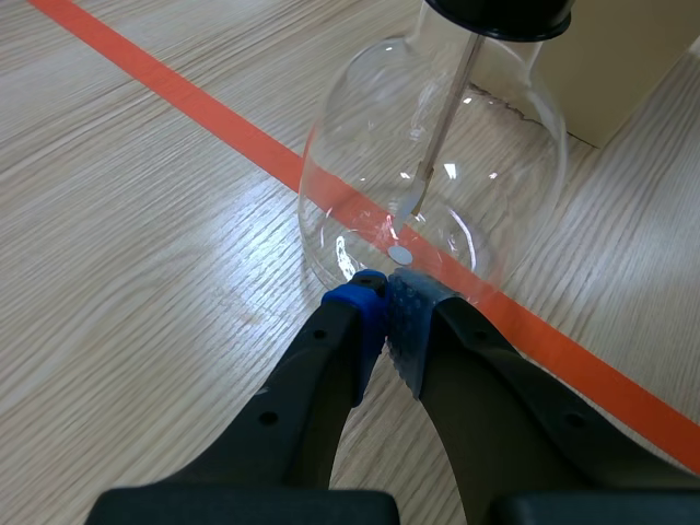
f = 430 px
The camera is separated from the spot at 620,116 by 241 millimeters.
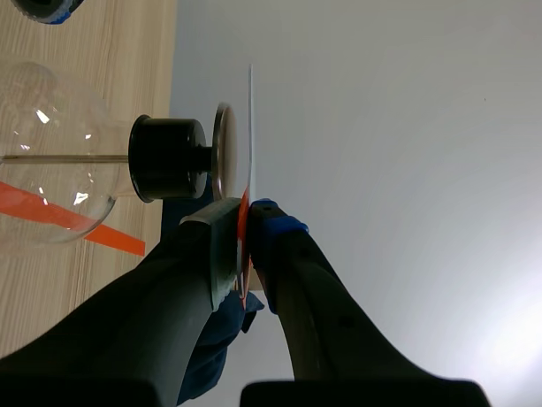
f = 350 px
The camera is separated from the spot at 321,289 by 74 millimeters.
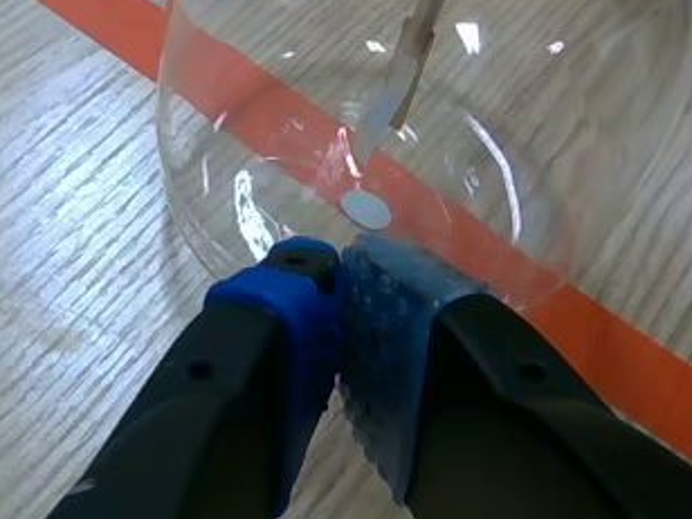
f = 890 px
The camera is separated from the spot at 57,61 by 206 millimeters.
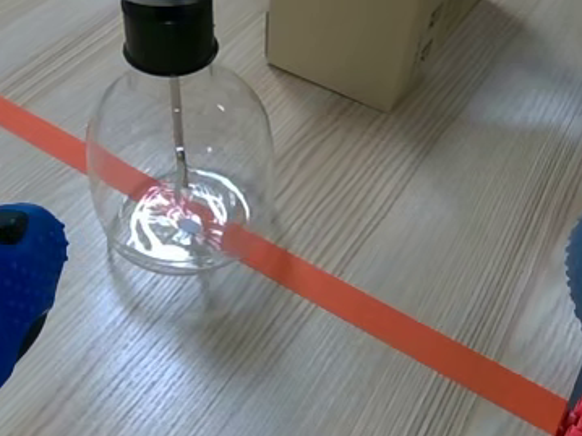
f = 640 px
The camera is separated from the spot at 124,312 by 318 millimeters.
